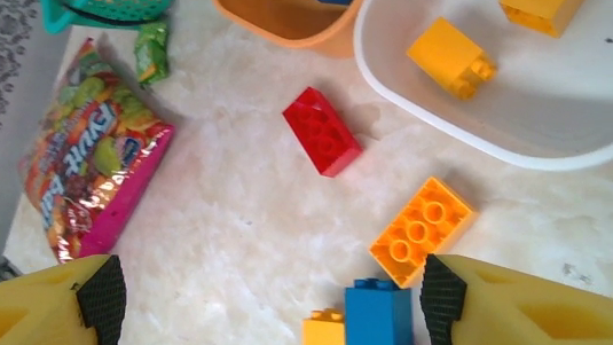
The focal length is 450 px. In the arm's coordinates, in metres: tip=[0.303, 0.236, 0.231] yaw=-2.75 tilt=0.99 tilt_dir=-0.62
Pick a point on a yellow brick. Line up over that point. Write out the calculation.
Yellow brick: pixel (448, 56)
Going straight down, the gripper lands at: (512, 267)
Gap right in the image ≈ -0.009 m
Gap up in the image ≈ 0.122 m
Image right, in the arm's axes = (cos(yaw), sin(yaw)) = (cos(-2.75), sin(-2.75)) = (-0.924, -0.382)
Image up, in the arm's axes = (-sin(yaw), cos(yaw)) = (0.382, -0.924)
Move = gap right * image right + gap up * image up = -0.009 * (-0.924, -0.382) + 0.122 * (0.382, -0.924) = (0.055, -0.109) m
New position = tip + move = (0.303, 0.236) + (0.055, -0.109) = (0.358, 0.127) m
Length of the move = sqrt(0.055^2 + (-0.109)^2) = 0.122 m
Lined up already (within 0.02 m)? 0.122 >= 0.02, so no
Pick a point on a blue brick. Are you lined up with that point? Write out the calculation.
Blue brick: pixel (379, 334)
Going straight down, the gripper lands at: (512, 267)
Gap right in the image ≈ -0.071 m
Gap up in the image ≈ -0.037 m
Image right, in the arm's axes = (cos(yaw), sin(yaw)) = (cos(-2.75), sin(-2.75)) = (-0.924, -0.382)
Image up, in the arm's axes = (-sin(yaw), cos(yaw)) = (0.382, -0.924)
Move = gap right * image right + gap up * image up = -0.071 * (-0.924, -0.382) + (-0.037) * (0.382, -0.924) = (0.051, 0.061) m
New position = tip + move = (0.303, 0.236) + (0.051, 0.061) = (0.354, 0.297) m
Length of the move = sqrt(0.051^2 + 0.061^2) = 0.080 m
Lined up (within 0.02 m)? 0.080 >= 0.02, so no
